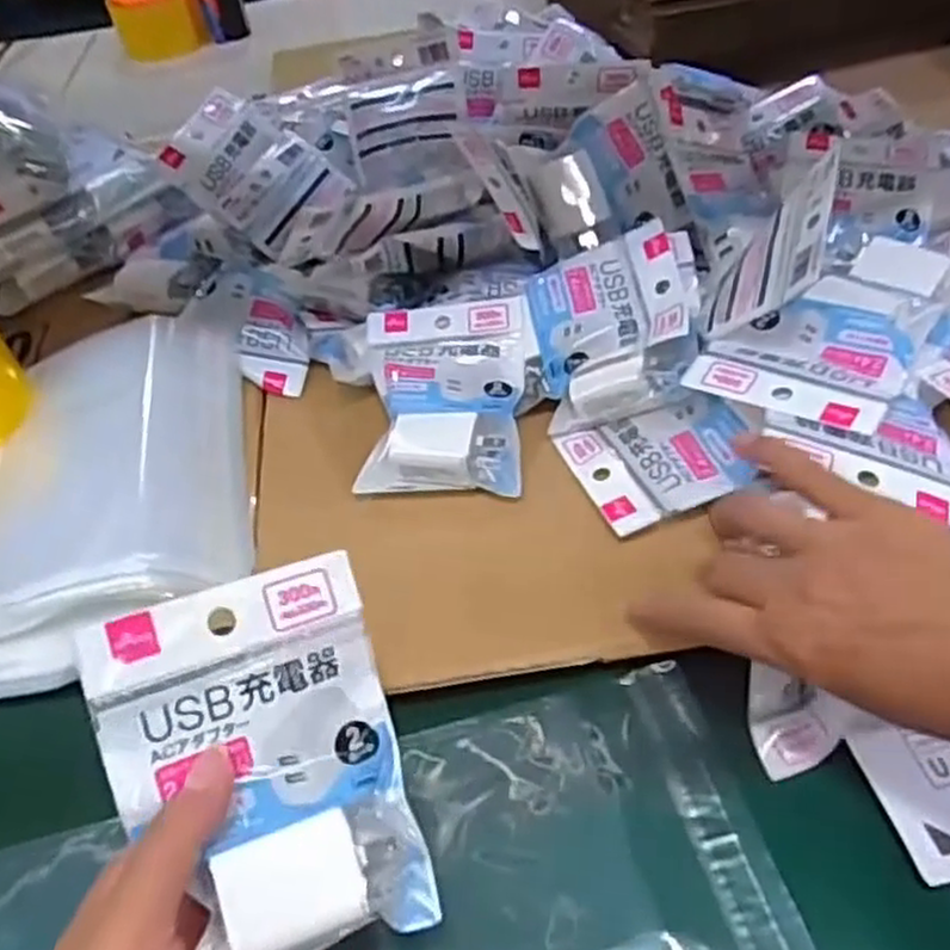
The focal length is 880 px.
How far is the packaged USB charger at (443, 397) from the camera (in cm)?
51.7
